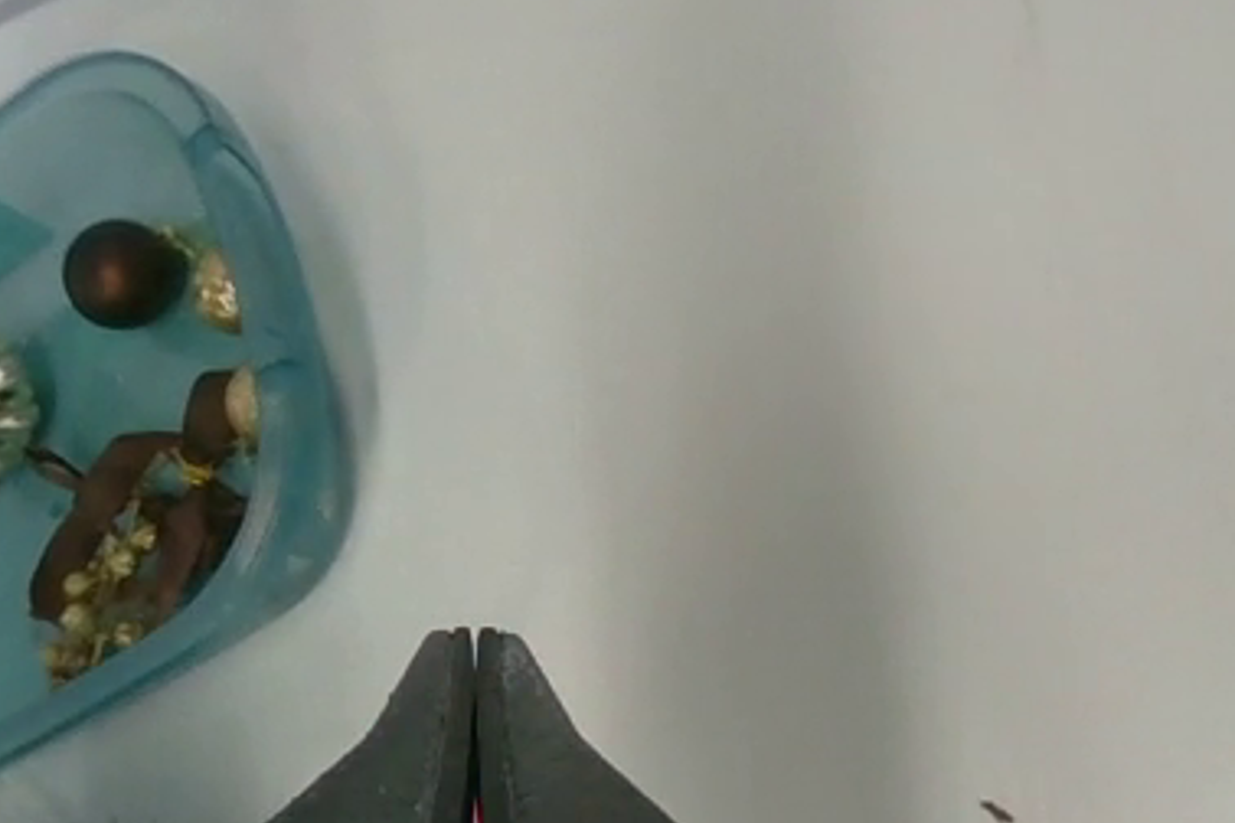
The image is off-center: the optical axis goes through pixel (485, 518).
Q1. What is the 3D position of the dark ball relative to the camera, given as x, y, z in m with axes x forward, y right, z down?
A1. (0.530, -0.149, -0.102)

